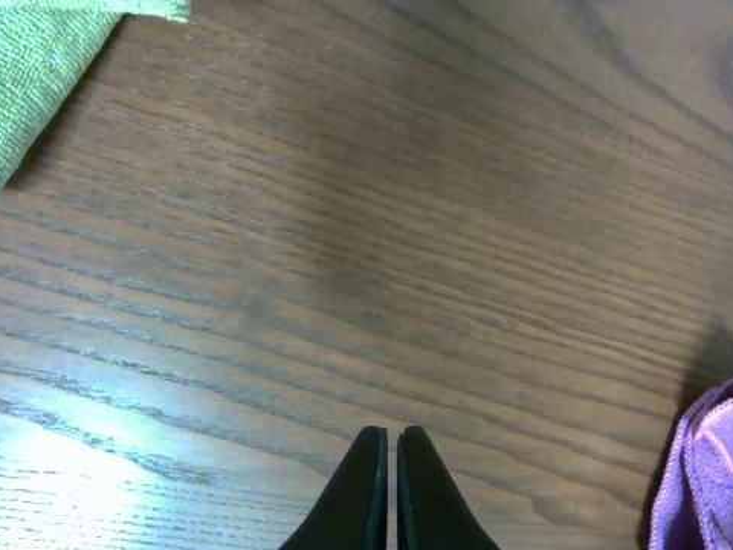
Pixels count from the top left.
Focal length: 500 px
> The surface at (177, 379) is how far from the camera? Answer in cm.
19.4 cm
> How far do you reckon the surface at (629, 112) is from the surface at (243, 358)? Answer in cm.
21.3 cm
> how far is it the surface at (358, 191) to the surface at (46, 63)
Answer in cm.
11.3 cm
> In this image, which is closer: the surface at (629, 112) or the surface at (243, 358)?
the surface at (243, 358)
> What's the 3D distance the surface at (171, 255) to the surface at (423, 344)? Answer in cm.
10.8 cm
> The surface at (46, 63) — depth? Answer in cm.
16.0 cm
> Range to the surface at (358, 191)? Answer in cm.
20.7 cm
